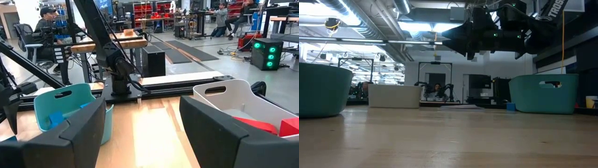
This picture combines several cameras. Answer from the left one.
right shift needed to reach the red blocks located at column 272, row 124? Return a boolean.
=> true
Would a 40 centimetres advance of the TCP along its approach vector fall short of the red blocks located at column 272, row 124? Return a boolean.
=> false
